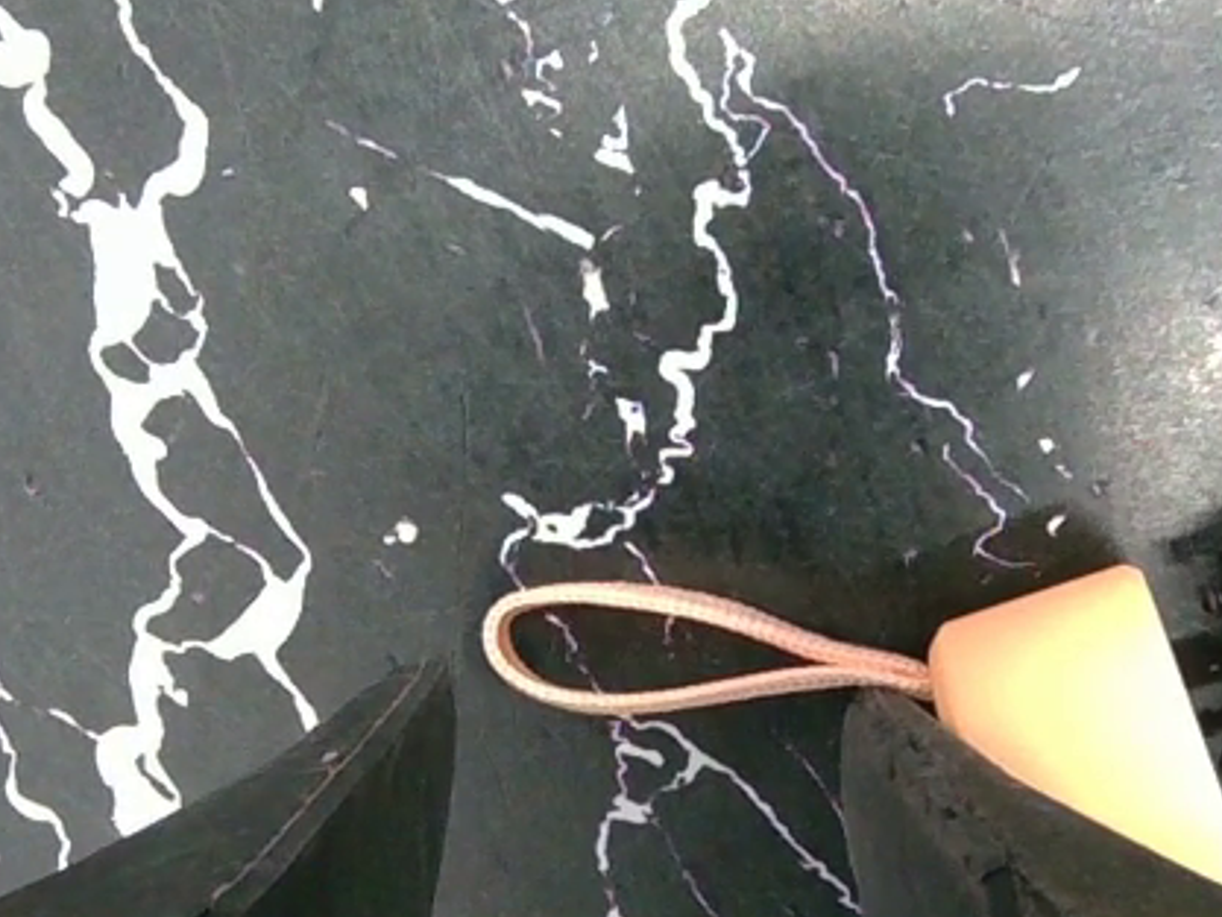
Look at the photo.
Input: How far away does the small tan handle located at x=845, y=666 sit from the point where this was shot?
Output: 5.8 in
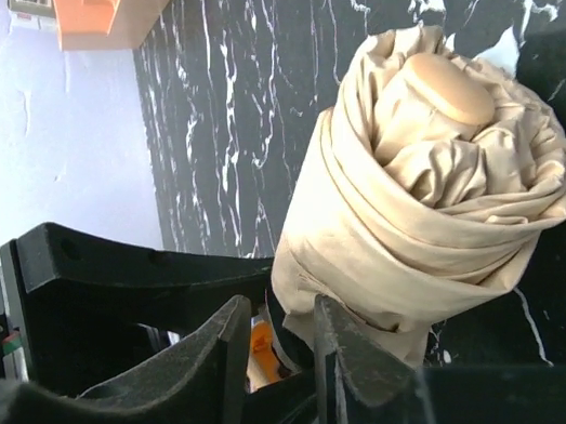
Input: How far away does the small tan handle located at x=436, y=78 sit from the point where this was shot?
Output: 4.2 in
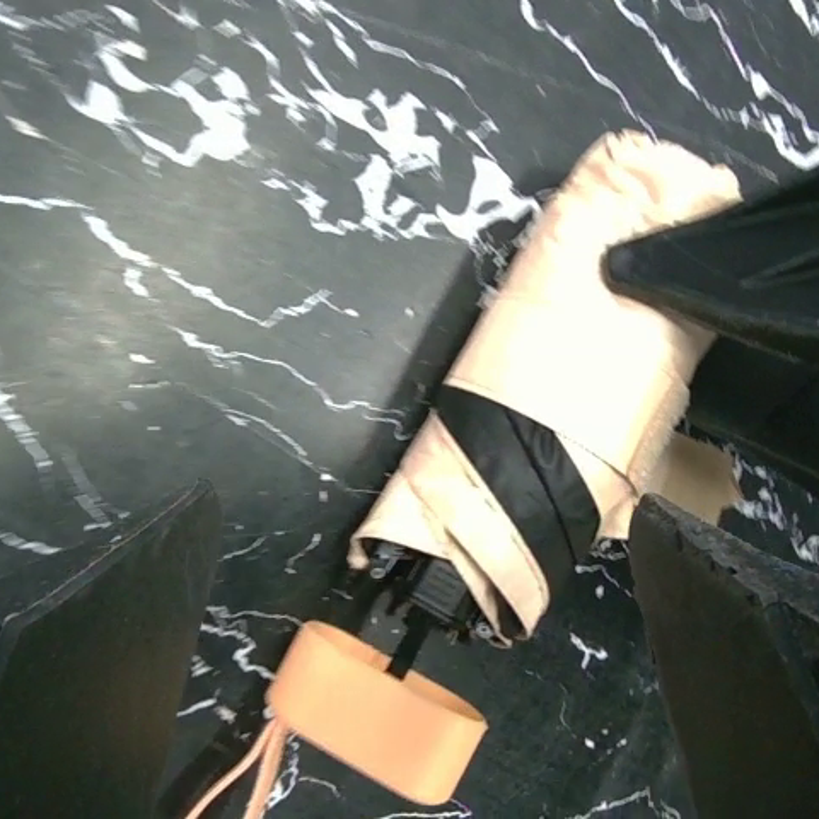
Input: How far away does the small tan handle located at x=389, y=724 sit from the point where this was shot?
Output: 6.9 in
